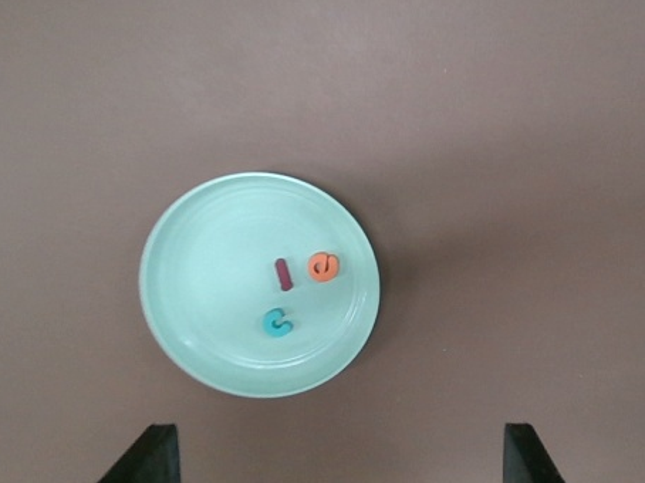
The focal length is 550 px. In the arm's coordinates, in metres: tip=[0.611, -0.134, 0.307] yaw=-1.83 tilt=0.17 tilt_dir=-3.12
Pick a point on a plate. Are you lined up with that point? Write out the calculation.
Plate: at (203, 306)
Where the gripper would land: (347, 216)
Error right in the picture: about -0.127 m
Error up in the picture: about -0.078 m
Picture right, in the arm's axes = (cos(yaw), sin(yaw)) = (cos(-1.83), sin(-1.83)) = (-0.256, -0.967)
Picture up, in the arm's axes = (-sin(yaw), cos(yaw)) = (0.967, -0.256)
Move = error right * picture right + error up * picture up = -0.127 * (-0.256, -0.967) + (-0.078) * (0.967, -0.256) = (-0.043, 0.143) m
Target = tip + move = (0.611, -0.134) + (-0.043, 0.143) = (0.568, 0.009) m
Length of the move = sqrt((-0.043)^2 + 0.143^2) = 0.149 m
Lined up (within 0.02 m)? 0.149 >= 0.02, so no
